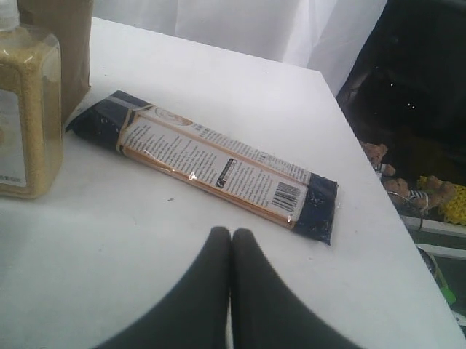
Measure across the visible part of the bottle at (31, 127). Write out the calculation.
Physical span ≈ 13.8 cm
Opposite edges: (31, 27), (31, 198)
Span in pixels = 198 − 27 = 171 px
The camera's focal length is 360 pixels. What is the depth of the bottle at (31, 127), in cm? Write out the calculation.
Depth = focal length × physical span / span in pixels = 360 × 13.8 / 171 = 29.1 cm
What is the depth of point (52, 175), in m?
0.324
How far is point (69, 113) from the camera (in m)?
0.414
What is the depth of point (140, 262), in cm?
28.8
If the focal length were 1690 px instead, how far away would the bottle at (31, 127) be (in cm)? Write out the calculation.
Depth = focal length × physical span / span in pixels = 1690 × 13.8 / 171 = 136.4 cm
